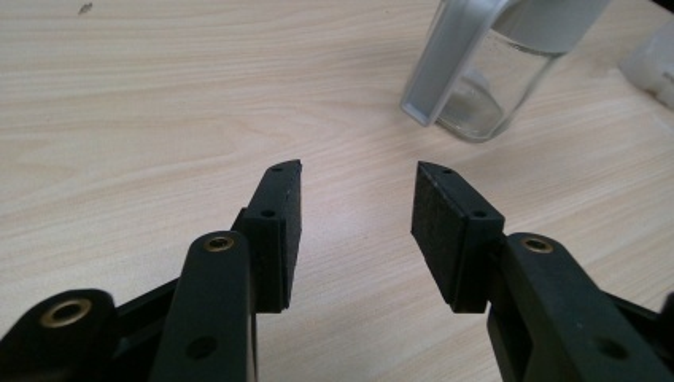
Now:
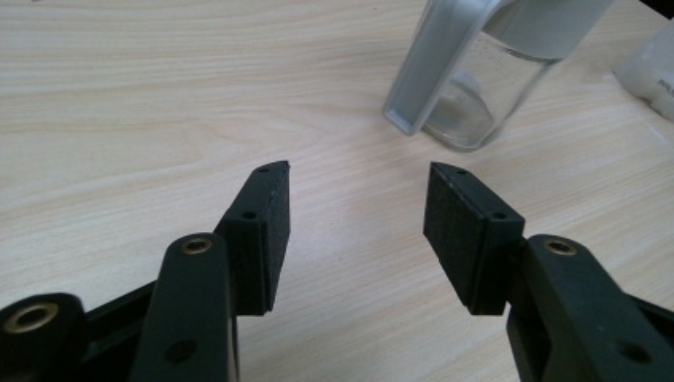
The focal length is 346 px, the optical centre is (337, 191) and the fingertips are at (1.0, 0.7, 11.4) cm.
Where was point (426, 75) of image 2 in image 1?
[440, 71]
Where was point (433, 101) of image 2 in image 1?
[446, 95]
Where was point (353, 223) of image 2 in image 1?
[376, 207]
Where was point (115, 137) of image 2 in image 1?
[159, 132]
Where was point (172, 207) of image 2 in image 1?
[213, 193]
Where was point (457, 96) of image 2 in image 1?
[467, 91]
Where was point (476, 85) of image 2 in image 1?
[484, 81]
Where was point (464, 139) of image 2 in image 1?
[476, 130]
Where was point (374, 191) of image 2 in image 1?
[394, 178]
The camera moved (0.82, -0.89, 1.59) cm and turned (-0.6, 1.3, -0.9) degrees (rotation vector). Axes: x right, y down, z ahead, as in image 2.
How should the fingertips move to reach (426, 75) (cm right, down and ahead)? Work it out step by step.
Same point in image 1: (440, 71)
Lens distortion: small
Without the rotation = (440, 71) rotated by (0.6, -1.3, 0.9) degrees = (434, 69)
Shift in x = 434 - 426 = 8 px, too small to triangulate
Depth by eye ≈ 15.6 cm
Right of the camera = (x - centre x) · depth / focal length = (426 - 337) · 15.6 / 346 = 4.0 cm
Down from the camera = (y - centre y) · depth / focal length = (75 - 191) · 15.6 / 346 = -5.2 cm
From the fingertips = (right, down, depth) - fingertips = (4.0, -5.2, 15.6) - (1.0, 0.7, 11.4) = (3.0, -5.9, 4.2) cm
Would closing now pinch that exact spot? no
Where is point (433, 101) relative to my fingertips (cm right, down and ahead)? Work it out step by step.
Same point in image 1: (446, 95)
Lens distortion: small
Without the rotation = (446, 95) rotated by (0.6, -1.3, 0.9) degrees = (439, 93)
Shift in y = 93 - 101 = -8 px, too small to triangulate
Depth by eye ≈ 16.0 cm
Right of the camera = (x - centre x) · depth / focal length = (433 - 337) · 16.0 / 346 = 4.4 cm
Down from the camera = (y - centre y) · depth / focal length = (101 - 191) · 16.0 / 346 = -4.2 cm
From the fingertips = (right, down, depth) - fingertips = (4.4, -4.2, 16.0) - (1.0, 0.7, 11.4) = (3.4, -4.9, 4.6) cm
Would closing now pinch that exact spot? no
